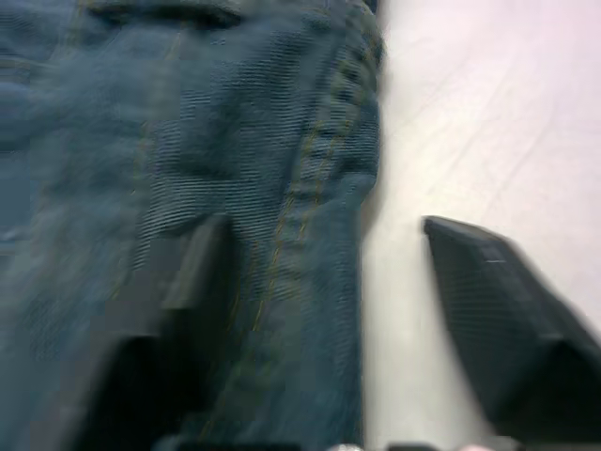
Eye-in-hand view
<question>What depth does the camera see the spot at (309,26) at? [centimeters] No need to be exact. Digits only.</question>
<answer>10</answer>
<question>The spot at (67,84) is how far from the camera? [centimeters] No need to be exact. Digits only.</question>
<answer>11</answer>
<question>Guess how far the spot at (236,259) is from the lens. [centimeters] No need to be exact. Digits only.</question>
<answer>9</answer>
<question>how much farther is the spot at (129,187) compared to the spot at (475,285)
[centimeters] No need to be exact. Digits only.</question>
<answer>2</answer>
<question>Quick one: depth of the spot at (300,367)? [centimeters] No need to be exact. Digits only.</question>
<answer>8</answer>
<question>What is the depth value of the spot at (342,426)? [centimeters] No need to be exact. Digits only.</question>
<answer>7</answer>
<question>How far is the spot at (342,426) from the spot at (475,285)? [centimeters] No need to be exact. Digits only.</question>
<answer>4</answer>
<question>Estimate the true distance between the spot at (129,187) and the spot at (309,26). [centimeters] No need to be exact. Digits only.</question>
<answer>7</answer>
